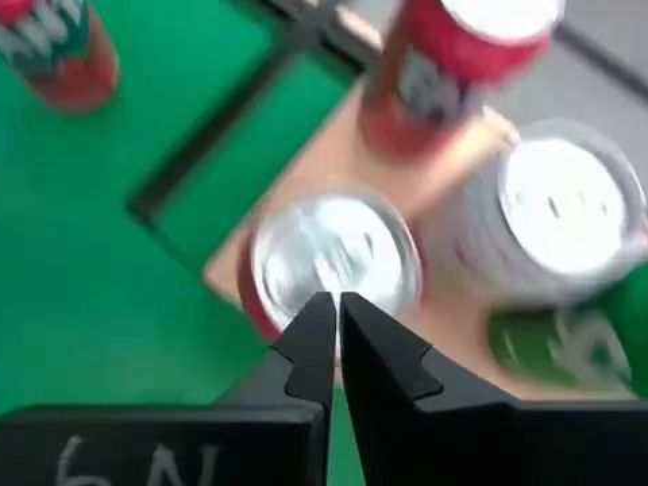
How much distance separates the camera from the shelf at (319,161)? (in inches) 10.9
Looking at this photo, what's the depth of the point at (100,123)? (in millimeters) 310
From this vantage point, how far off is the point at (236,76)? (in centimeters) 33.1
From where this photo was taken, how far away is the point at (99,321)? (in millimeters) 283
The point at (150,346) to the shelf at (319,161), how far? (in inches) 6.5
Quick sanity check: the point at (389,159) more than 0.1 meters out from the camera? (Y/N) Y
